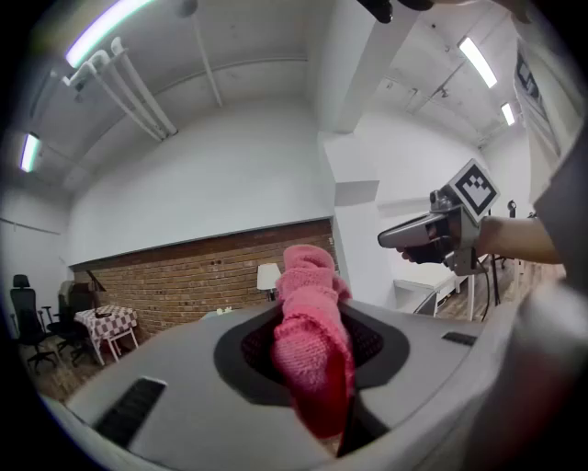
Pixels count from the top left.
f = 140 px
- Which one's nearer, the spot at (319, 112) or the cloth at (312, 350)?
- the cloth at (312, 350)
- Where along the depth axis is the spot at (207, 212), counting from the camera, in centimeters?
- about 103.9 centimeters
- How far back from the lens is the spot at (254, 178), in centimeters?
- about 111.6 centimeters
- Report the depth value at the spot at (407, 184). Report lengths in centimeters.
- about 125.2 centimeters
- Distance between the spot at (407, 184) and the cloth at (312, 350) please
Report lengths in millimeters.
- about 1771 millimeters
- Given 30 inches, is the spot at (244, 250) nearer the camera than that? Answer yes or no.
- no
